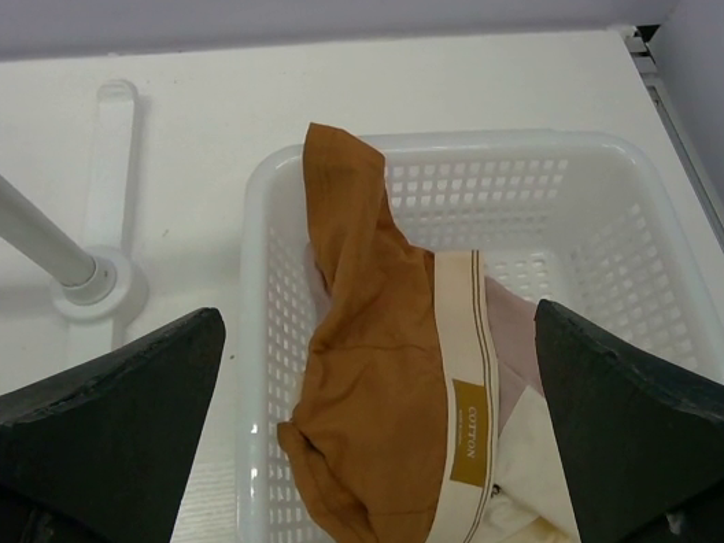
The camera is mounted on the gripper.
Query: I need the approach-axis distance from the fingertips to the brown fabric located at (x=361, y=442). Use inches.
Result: Something like 0.8 inches.
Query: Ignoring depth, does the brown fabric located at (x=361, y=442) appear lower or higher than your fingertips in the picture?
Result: In the picture, the brown fabric located at (x=361, y=442) appears lower than the fingertips.
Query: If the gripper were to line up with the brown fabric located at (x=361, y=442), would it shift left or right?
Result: Pretty sure it's left.
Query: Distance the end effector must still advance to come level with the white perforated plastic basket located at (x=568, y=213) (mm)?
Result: 194 millimetres forward.
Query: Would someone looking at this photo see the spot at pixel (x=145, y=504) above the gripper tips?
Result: No.
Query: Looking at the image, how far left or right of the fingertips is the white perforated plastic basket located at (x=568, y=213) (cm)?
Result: About 13.3 centimetres to the right.
